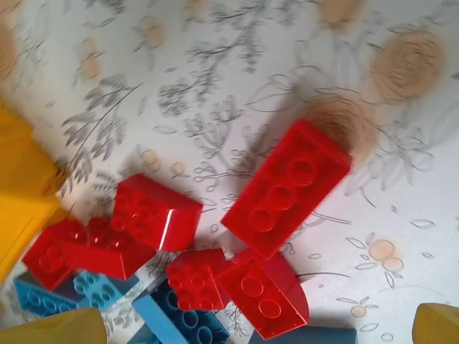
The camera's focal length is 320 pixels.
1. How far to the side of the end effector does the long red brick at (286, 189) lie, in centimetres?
Right 1.4 cm.
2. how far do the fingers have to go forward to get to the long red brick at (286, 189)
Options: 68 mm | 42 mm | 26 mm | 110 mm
68 mm
